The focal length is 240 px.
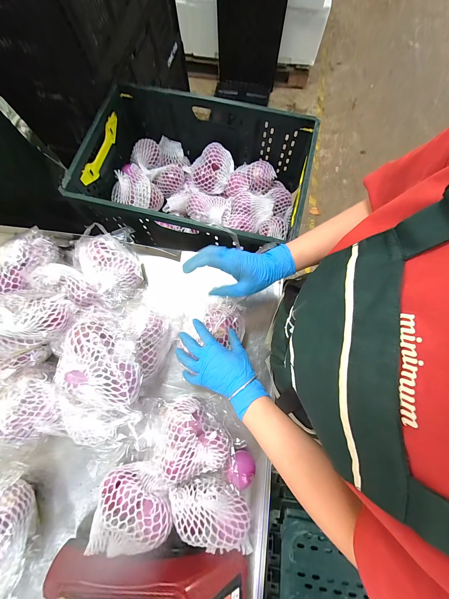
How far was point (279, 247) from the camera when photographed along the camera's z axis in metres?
0.42

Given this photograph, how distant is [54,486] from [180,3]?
6.312 ft

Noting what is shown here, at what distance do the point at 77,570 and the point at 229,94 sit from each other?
203.6 cm

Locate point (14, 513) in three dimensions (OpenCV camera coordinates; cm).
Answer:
(-38.1, 38.8, 42.6)

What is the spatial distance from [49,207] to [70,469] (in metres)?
1.05

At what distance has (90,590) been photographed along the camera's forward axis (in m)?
0.37

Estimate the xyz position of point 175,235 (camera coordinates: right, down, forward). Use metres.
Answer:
(-0.131, -0.172, 0.633)

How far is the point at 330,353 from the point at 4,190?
1301mm

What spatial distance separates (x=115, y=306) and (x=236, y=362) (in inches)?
11.00

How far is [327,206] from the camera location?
138.5cm

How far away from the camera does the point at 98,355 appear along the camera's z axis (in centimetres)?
40.7

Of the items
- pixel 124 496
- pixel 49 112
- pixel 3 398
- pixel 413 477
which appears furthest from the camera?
pixel 49 112

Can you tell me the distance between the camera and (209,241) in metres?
0.63

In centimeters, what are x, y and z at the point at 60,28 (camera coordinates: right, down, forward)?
(-35.6, -59.0, 51.3)

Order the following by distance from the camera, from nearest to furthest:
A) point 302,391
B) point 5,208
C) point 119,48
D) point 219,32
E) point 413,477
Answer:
point 413,477, point 302,391, point 119,48, point 5,208, point 219,32

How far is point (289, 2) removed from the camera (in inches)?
38.19

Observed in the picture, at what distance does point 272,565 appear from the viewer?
0.55m

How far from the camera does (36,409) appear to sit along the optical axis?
0.46 meters

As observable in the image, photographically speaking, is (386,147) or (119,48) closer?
(119,48)

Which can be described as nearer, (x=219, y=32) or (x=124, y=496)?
(x=124, y=496)

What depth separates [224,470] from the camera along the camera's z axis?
0.43m

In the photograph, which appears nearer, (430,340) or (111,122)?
(430,340)

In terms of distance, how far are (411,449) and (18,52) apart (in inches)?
42.30
